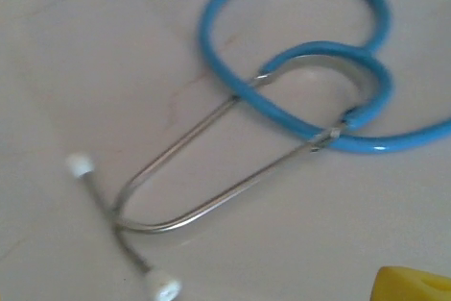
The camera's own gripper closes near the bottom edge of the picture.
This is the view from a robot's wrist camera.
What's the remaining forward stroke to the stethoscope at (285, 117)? 11.2 cm
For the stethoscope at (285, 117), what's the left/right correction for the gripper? Right by 5.4 cm
